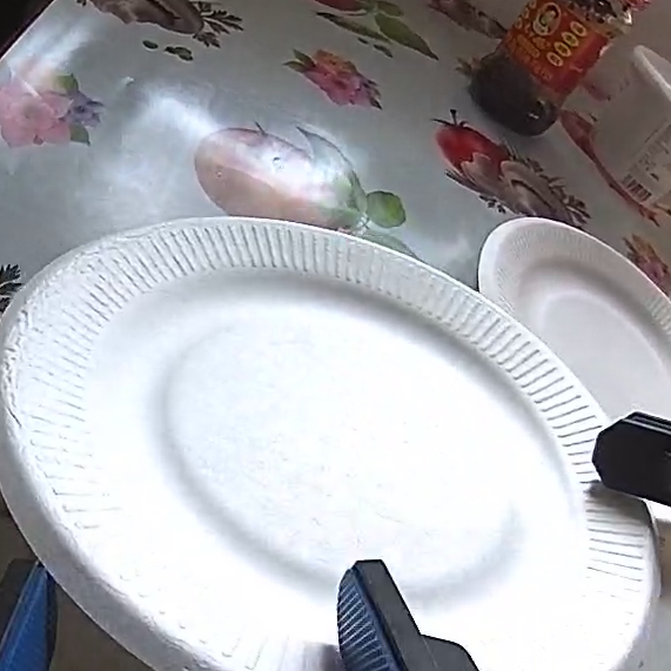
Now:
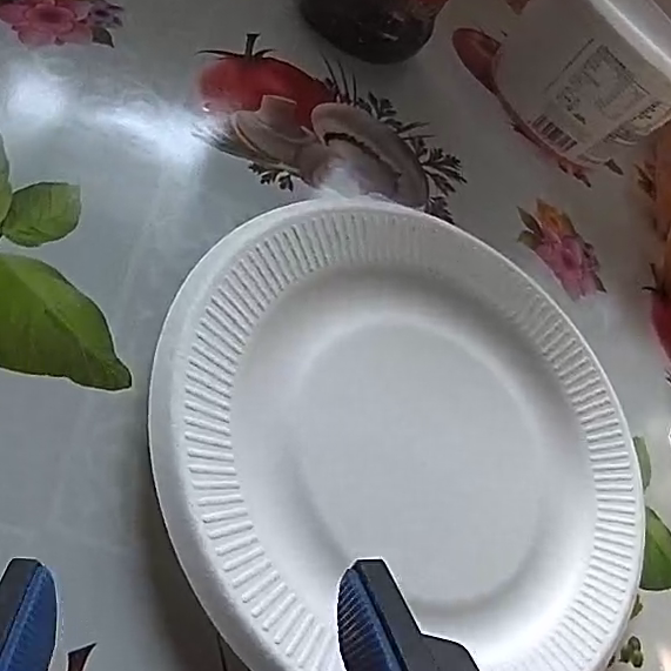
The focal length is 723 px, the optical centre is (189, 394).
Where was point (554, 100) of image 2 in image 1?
[637, 164]
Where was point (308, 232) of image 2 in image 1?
[530, 236]
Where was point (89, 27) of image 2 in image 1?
[364, 94]
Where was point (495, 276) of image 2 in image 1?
[625, 273]
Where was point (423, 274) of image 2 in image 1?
[587, 269]
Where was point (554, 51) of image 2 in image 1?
[637, 128]
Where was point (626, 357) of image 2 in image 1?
out of view
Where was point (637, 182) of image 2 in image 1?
out of view
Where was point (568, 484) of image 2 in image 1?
out of view
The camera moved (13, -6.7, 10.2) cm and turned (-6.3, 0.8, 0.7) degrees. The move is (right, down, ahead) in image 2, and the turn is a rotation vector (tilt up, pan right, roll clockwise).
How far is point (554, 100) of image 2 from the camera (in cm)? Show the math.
Same point in image 1: (637, 164)
Lens distortion: too large to triangulate
Depth ≈ 31.5 cm
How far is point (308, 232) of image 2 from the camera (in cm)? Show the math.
Same point in image 1: (530, 236)
Lens distortion: too large to triangulate
Depth ≈ 22.3 cm
